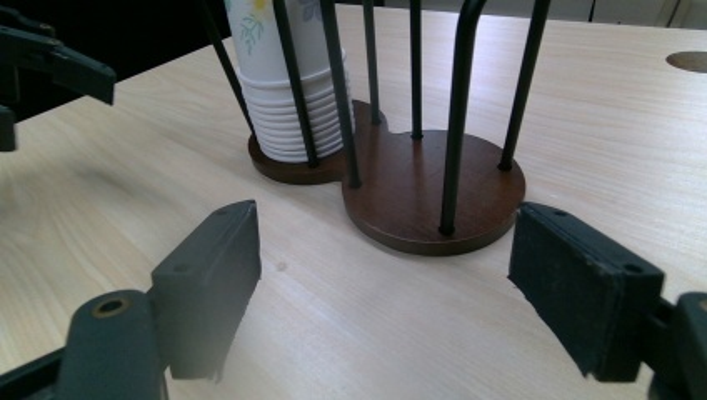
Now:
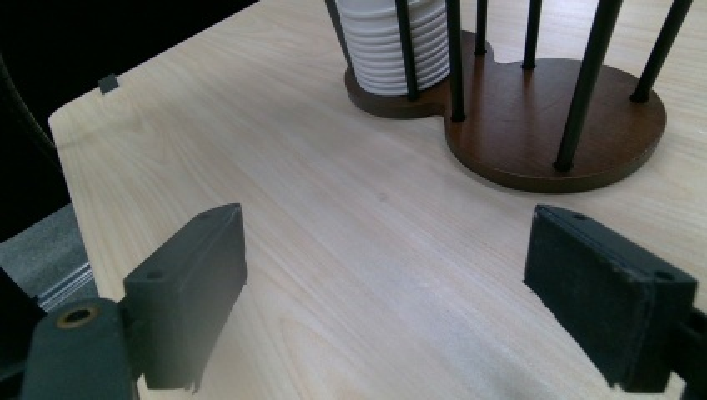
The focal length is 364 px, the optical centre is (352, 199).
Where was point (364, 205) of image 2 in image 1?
[262, 277]
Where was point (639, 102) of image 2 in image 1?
[505, 170]
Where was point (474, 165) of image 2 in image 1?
[369, 231]
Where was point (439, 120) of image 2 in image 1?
[338, 187]
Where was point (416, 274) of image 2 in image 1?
[313, 349]
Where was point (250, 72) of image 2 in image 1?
[151, 134]
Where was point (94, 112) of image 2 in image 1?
out of view
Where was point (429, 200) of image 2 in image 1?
[328, 268]
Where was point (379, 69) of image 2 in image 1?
[280, 137]
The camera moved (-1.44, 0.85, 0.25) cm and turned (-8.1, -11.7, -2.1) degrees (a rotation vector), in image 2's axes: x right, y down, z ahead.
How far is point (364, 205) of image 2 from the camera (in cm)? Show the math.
In image 1: (262, 277)
Lens distortion: small
Corrected for the turn = (262, 277) rotated by (8.1, 11.7, 2.1) degrees = (337, 221)
Shift in x = 337 - 364 = -27 px
Pixels from centre = 337 - 352 = -15 px
Depth = (focal length · move right - pixels from centre · move ahead) / shift = (364 · (-1.44) - (-15) · 0.25) / (-27) = (-524.16 - (-3.75)) / (-27) = -520.41 / (-27) = 19.3 cm
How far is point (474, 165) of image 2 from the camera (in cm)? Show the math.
In image 1: (369, 231)
Lens distortion: small
Corrected for the turn = (369, 231) rotated by (8.1, 11.7, 2.1) degrees = (445, 181)
Shift in x = 445 - 474 = -29 px
Pixels from centre = 445 - 352 = 93 px
Depth = (focal length · move right - pixels from centre · move ahead) / shift = (364 · (-1.44) - 93 · 0.25) / (-29) = (-524.16 - 23.25) / (-29) = -547.41 / (-29) = 18.9 cm
